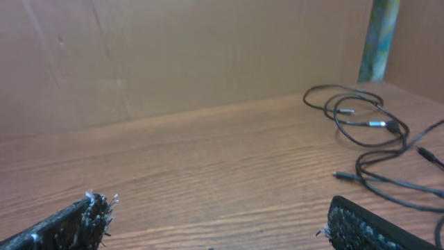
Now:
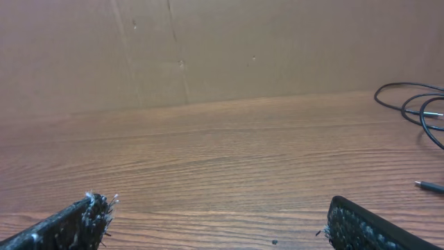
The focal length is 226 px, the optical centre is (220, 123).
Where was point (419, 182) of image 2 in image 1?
[335, 173]
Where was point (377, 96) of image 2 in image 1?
[305, 99]
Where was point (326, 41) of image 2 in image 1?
[256, 51]
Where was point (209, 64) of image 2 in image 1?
[148, 78]
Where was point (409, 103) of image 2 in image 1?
[329, 102]
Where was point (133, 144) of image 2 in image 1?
[67, 169]
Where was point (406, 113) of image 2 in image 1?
[327, 112]
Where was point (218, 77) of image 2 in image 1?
[158, 91]
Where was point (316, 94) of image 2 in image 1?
[253, 100]
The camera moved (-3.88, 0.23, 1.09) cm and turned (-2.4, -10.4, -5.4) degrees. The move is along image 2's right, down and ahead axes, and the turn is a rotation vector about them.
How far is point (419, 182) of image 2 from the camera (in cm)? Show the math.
In image 1: (335, 173)
Lens distortion: small
Without the rotation = (335, 173) rotated by (2.4, 10.4, 5.4) degrees = (385, 182)
Disparity in x = 385 - 419 = -34 px
Pixels from centre = 385 - 220 = 165 px
Depth = (focal length · move right - pixels from centre · move ahead) / disparity = (226 · (-3.88) - 165 · 1.09) / (-34) = (-876.88 - 179.85) / (-34) = -1056.73 / (-34) = 31.1 cm
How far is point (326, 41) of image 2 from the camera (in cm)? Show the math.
In image 1: (256, 51)
Lens distortion: small
Without the rotation = (256, 51) rotated by (2.4, 10.4, 5.4) degrees = (308, 42)
Disparity in x = 308 - 326 = -18 px
Pixels from centre = 308 - 220 = 88 px
Depth = (focal length · move right - pixels from centre · move ahead) / disparity = (226 · (-3.88) - 88 · 1.09) / (-18) = (-876.88 - 95.92) / (-18) = -972.8 / (-18) = 54.0 cm
